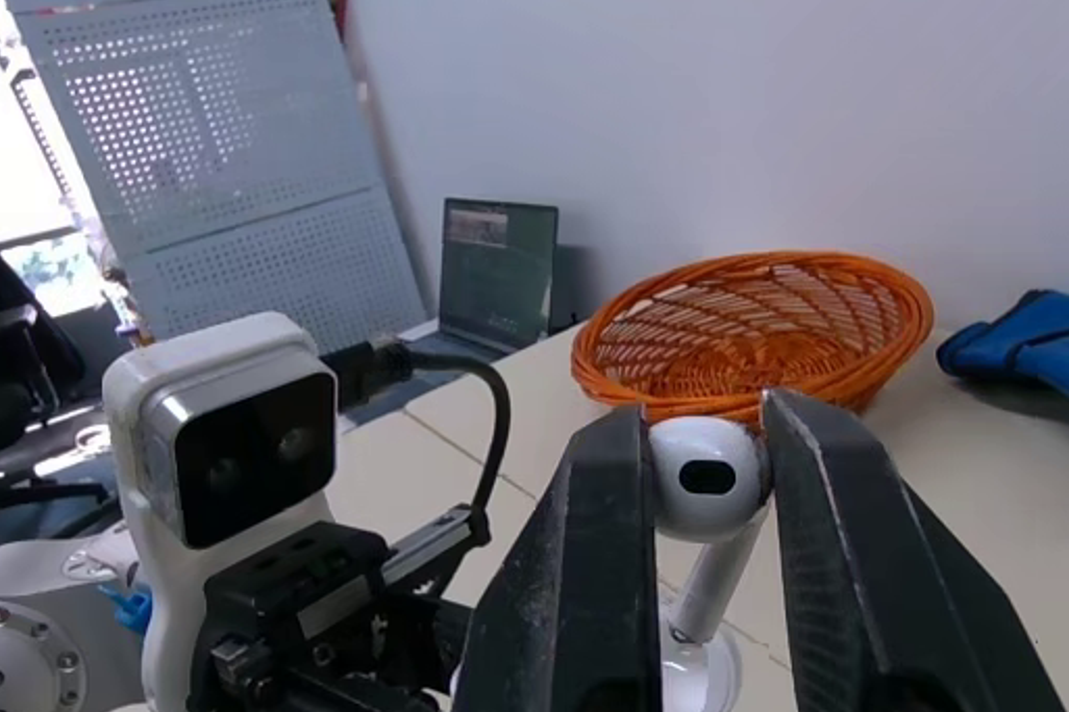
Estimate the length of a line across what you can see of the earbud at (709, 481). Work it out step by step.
Actual size ≈ 1.5 cm
Edge pixels: (704, 417), (715, 542)
Apparent size = √((715 - 704)² + (542 - 417)²) = 125 px
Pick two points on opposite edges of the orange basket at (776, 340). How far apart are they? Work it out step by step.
Actual size ≈ 27.5 cm
Edge pixels: (576, 340), (924, 340)
Apparent size = 924 - 576 = 348 px
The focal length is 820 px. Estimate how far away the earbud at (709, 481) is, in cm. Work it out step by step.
Depth = focal length × actual size / apparent size = 820 × 1.5 / 125 = 9.8 cm
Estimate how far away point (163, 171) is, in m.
1.267
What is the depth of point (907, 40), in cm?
62.7
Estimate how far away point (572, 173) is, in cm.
103.1
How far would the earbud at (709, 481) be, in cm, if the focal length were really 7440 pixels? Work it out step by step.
Depth = focal length × actual size / apparent size = 7440 × 1.5 / 125 = 89.3 cm
